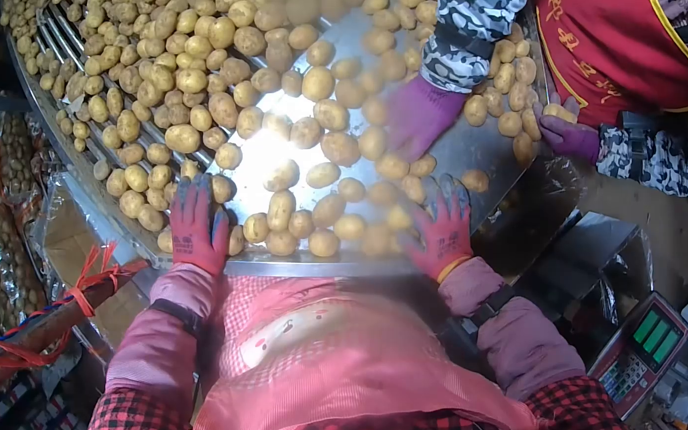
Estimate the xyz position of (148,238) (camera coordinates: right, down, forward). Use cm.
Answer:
(-36.2, 4.3, 47.5)

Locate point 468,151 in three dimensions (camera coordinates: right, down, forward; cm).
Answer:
(21.8, -11.3, 49.6)

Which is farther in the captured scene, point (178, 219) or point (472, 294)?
point (178, 219)

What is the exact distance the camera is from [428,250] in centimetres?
44.5

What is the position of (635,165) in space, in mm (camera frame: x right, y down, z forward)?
(451, -77, 306)

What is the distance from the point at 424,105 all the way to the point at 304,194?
9.29 inches

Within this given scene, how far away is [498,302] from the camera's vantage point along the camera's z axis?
1.219 feet

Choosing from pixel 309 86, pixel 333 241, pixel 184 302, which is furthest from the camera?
pixel 333 241

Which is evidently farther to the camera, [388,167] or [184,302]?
[388,167]

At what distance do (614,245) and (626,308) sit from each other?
438 millimetres

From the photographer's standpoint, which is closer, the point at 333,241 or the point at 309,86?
the point at 309,86

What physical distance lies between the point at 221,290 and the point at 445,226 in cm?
37.1

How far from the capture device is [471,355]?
372 millimetres

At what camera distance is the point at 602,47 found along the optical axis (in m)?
0.232

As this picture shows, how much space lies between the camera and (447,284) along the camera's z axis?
0.425 metres

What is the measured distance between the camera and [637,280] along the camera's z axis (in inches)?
29.77

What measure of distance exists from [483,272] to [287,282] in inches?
12.68

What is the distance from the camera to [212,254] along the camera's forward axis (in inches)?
16.90

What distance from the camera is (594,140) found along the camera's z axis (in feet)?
1.162

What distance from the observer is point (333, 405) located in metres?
0.144

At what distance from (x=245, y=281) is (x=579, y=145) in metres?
0.604

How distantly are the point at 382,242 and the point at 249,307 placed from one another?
0.799ft

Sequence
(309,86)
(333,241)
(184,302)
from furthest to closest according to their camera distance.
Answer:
1. (333,241)
2. (309,86)
3. (184,302)
